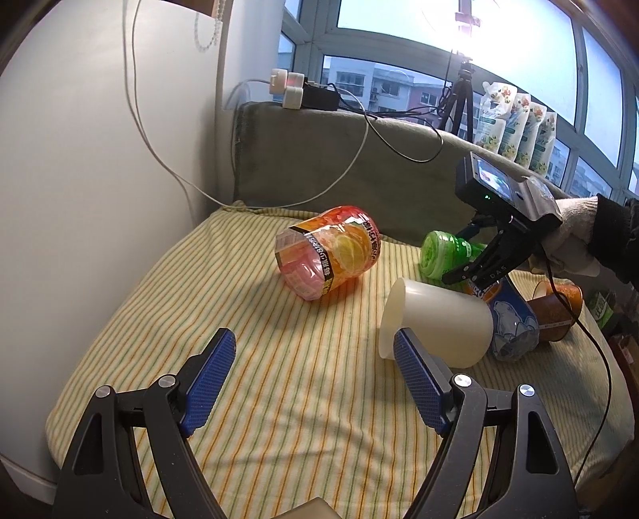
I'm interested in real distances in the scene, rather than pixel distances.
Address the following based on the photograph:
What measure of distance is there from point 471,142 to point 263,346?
21.67 inches

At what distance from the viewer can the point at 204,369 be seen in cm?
7.9

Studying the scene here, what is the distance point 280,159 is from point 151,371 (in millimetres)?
386

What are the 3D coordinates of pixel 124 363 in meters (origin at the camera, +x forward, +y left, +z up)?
(0.160, 0.173, -0.089)

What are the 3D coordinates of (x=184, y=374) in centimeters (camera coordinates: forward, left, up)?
(7.4, 4.8, -4.0)

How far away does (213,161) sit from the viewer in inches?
17.17

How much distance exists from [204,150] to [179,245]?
20.7 centimetres

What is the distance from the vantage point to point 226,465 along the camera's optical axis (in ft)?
0.382

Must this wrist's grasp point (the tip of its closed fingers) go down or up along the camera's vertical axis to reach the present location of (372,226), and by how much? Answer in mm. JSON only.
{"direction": "up", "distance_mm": 77}

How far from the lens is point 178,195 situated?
36.1 centimetres

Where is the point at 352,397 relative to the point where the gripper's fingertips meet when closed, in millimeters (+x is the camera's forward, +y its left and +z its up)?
(44, -30, -71)

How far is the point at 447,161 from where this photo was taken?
1.164 ft

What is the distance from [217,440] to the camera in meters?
0.131

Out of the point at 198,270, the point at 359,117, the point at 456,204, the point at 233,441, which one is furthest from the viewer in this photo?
the point at 456,204

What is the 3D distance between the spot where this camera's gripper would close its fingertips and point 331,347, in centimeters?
9.8

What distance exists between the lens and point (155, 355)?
0.579ft

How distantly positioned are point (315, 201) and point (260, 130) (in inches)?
6.67

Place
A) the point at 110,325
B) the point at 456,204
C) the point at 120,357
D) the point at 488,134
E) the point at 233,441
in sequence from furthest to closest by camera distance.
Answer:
the point at 488,134 → the point at 456,204 → the point at 110,325 → the point at 120,357 → the point at 233,441

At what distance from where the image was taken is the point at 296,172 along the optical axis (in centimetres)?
42.1

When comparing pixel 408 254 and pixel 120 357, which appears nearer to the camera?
pixel 120 357

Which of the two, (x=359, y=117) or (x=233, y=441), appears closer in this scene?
(x=233, y=441)

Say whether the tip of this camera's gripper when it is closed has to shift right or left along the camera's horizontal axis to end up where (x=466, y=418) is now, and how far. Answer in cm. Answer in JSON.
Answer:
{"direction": "right", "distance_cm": 4.5}

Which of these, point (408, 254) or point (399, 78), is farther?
point (399, 78)

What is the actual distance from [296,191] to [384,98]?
2.981 feet

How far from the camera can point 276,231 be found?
37.8 cm

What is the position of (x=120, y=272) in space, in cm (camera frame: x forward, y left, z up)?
(25.6, 26.3, -1.0)
